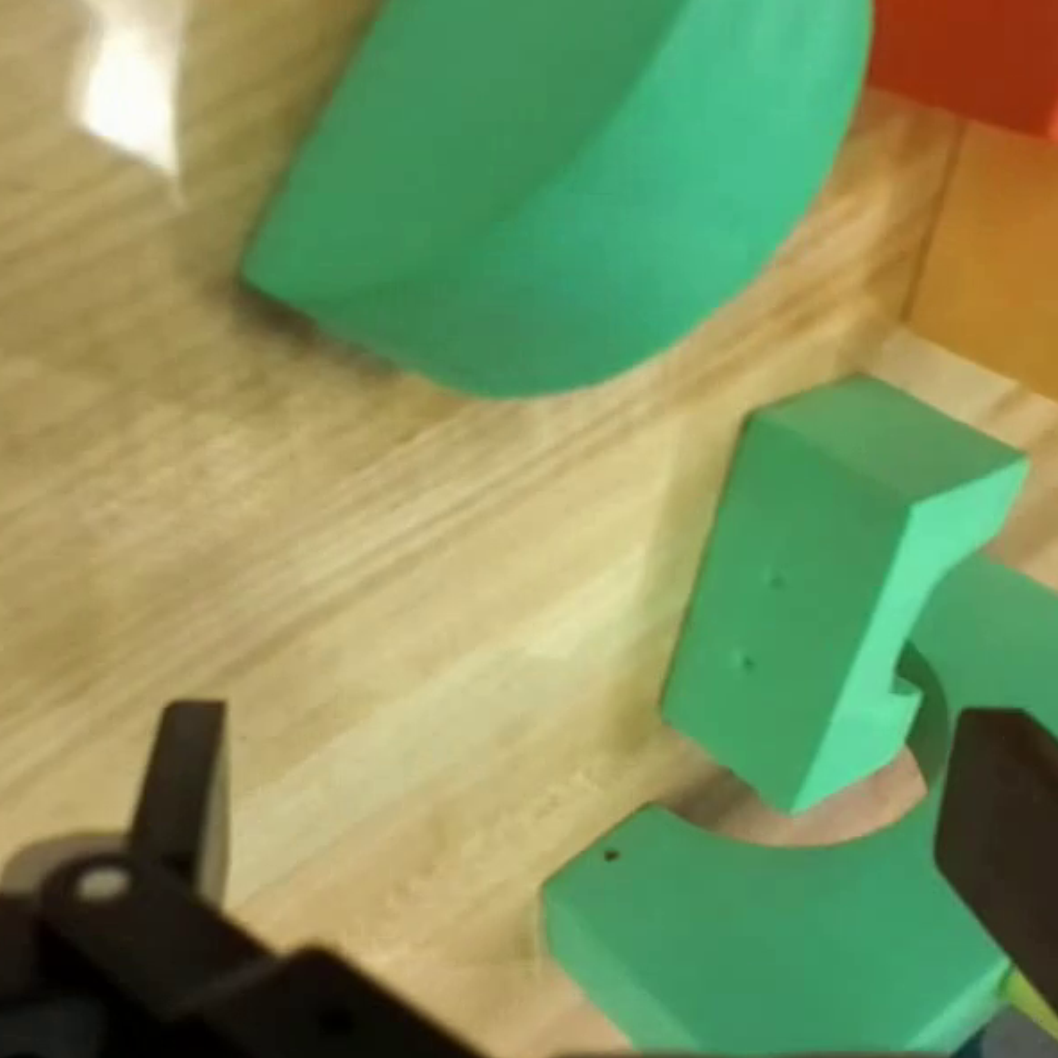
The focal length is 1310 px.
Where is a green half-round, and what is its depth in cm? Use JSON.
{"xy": [581, 159], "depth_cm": 13.0}
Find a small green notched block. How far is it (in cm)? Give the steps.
Location: (810, 592)
Edges: (736, 771), (910, 395)
Size in the image = √((910 - 736)² + (771 - 395)²) = 414 px
True size ≈ 8.3 cm
Distance = focal length × true size / size in the image = 1310 × 8.3 / 414 = 26.3 cm
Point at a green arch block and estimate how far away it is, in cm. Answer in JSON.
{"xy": [774, 946], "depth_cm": 27.7}
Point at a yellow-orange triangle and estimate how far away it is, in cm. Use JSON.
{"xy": [1024, 268], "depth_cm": 23.3}
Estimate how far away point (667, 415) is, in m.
0.228
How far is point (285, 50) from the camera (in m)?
0.150
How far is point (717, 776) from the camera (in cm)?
32.4
